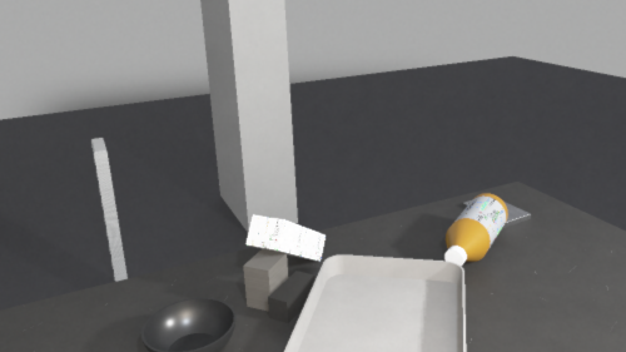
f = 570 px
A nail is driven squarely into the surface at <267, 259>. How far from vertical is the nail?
1 degree.

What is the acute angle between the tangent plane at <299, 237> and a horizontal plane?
90 degrees.

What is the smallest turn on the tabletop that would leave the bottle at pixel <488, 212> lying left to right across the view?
57 degrees.

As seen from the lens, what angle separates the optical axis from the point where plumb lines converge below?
69 degrees.

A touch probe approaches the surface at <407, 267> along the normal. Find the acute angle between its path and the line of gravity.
90 degrees.

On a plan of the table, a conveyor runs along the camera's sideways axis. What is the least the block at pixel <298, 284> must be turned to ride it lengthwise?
60 degrees.

